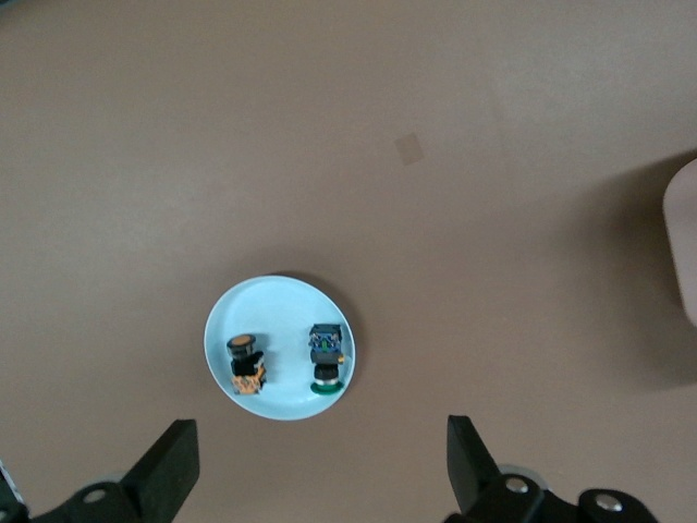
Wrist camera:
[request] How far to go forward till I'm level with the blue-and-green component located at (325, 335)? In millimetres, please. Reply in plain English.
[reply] The forward distance from the fingertips along the gripper's axis to the blue-and-green component located at (325, 335) is 318 millimetres.
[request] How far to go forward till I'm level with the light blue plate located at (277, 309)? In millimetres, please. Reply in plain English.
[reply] The forward distance from the fingertips along the gripper's axis to the light blue plate located at (277, 309) is 345 millimetres.
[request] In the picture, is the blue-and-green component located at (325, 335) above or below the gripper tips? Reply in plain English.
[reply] In the picture, the blue-and-green component located at (325, 335) is above the gripper tips.
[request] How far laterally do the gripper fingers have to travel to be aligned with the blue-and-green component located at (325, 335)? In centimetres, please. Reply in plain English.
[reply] Lining my fingers up with the blue-and-green component located at (325, 335) takes a sideways move of 2.1 centimetres to the left.
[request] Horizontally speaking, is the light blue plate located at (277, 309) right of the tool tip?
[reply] no
